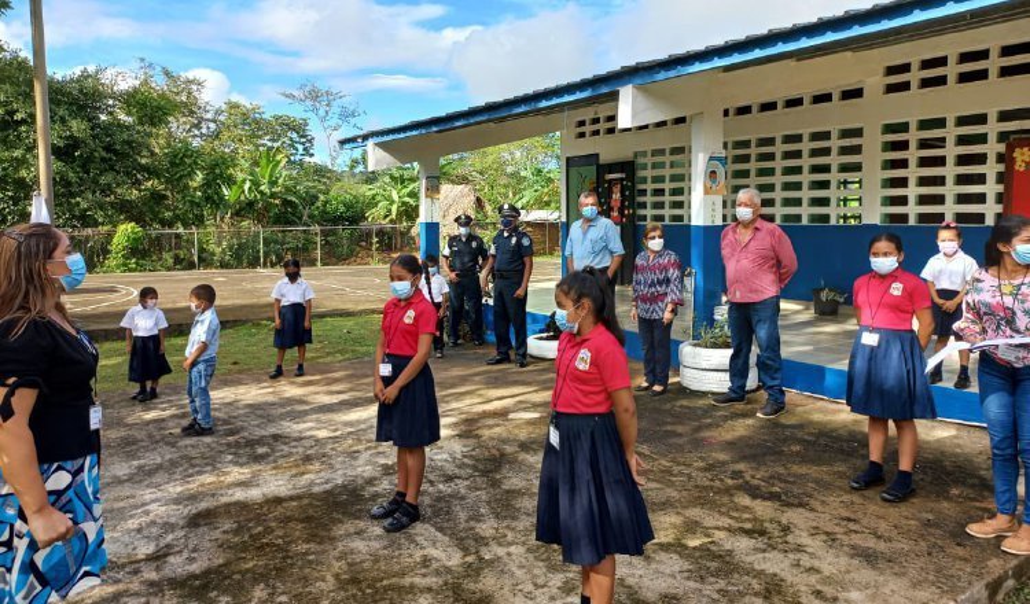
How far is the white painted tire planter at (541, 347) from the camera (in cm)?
920.7
